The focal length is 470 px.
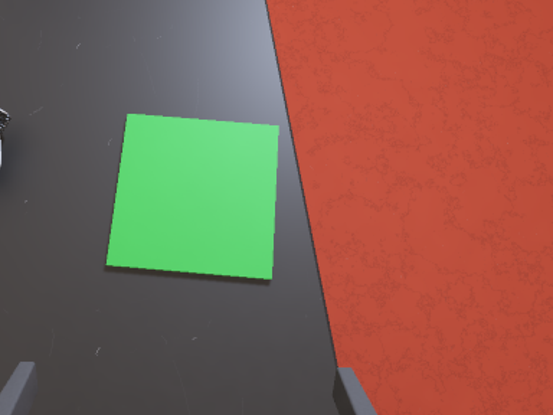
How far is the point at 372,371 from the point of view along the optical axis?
118.9cm

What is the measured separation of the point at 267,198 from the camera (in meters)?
0.281

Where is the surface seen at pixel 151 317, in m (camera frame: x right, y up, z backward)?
(-0.069, -0.061, -0.257)

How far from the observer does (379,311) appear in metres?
1.227

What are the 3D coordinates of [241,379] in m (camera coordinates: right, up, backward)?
(-0.020, -0.092, -0.257)

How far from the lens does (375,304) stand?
1.230m

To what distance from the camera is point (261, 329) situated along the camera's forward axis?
0.871ft

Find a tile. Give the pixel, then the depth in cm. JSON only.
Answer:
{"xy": [196, 196], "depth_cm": 27.4}

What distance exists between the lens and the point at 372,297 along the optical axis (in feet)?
4.046

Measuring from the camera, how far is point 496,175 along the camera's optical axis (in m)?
1.370

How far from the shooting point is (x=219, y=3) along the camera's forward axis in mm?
313
